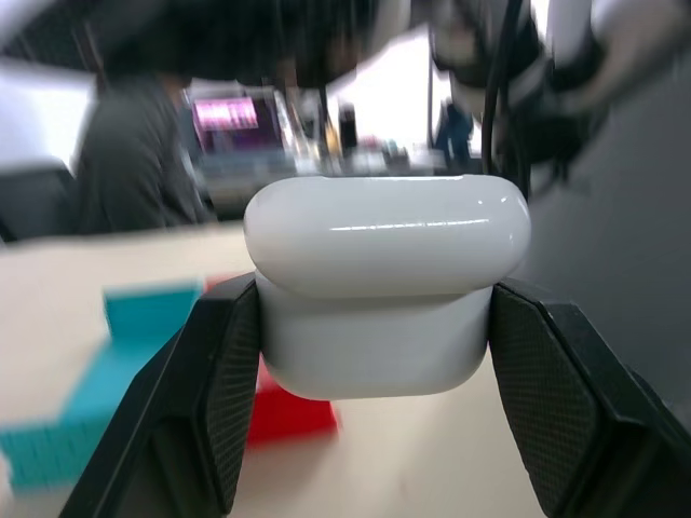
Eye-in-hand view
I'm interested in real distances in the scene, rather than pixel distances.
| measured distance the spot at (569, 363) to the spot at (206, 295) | 6.6 cm |
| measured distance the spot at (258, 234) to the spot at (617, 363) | 6.1 cm |
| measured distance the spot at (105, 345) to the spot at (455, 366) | 36.2 cm |
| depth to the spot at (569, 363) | 6.2 cm |
